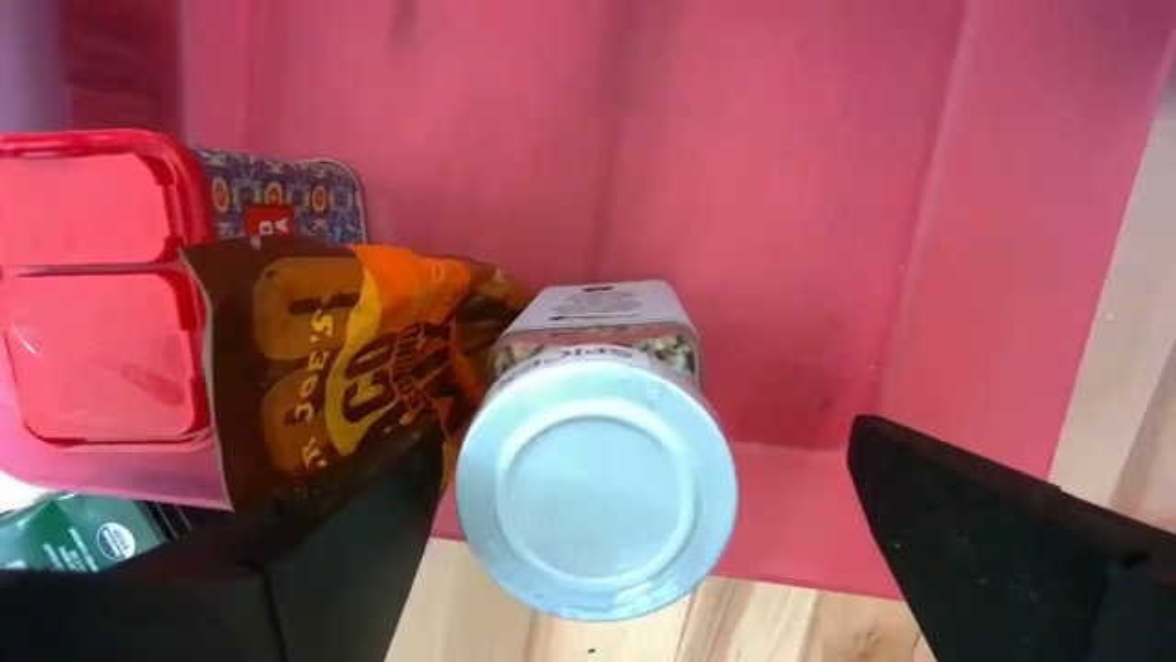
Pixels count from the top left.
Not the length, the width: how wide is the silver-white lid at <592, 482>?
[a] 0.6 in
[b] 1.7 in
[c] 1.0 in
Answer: [b] 1.7 in
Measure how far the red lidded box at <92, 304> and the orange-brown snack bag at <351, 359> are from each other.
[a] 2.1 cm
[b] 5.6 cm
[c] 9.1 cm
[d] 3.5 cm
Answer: [b] 5.6 cm
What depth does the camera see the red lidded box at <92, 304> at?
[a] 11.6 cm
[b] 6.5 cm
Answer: [a] 11.6 cm
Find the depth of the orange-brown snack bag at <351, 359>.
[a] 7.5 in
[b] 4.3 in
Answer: [b] 4.3 in
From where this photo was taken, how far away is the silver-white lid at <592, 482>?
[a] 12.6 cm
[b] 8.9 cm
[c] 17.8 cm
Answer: [b] 8.9 cm
